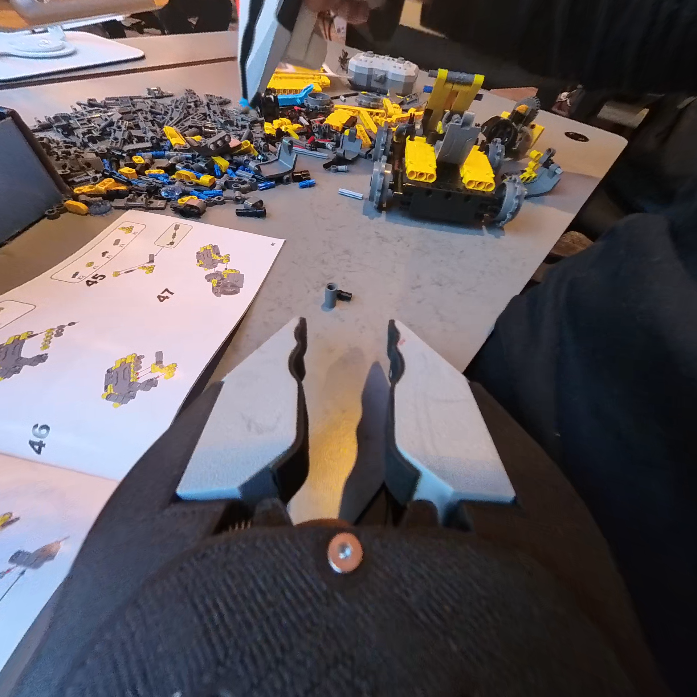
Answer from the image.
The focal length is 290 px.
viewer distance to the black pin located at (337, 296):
196 mm
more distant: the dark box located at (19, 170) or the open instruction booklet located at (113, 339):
the dark box
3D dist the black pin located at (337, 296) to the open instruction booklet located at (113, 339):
126 mm
